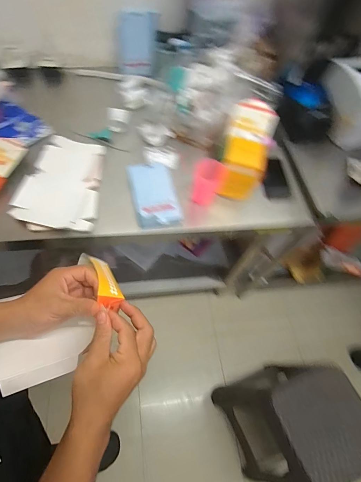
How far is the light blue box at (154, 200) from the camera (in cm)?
81.2
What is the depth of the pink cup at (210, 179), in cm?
78.2
